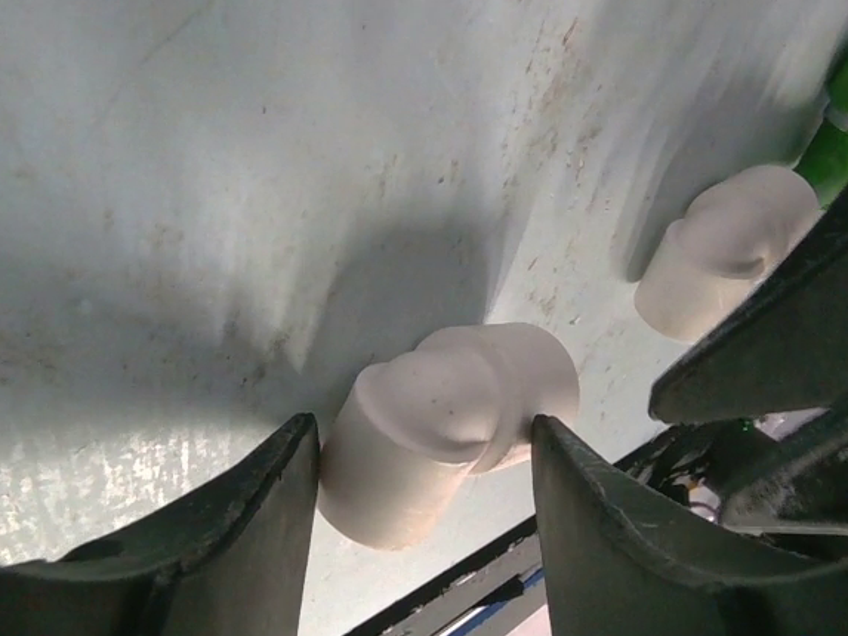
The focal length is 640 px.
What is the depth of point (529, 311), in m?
0.196
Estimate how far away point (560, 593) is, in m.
0.115
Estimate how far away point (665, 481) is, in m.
0.455
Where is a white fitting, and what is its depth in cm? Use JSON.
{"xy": [431, 425], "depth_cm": 13.5}
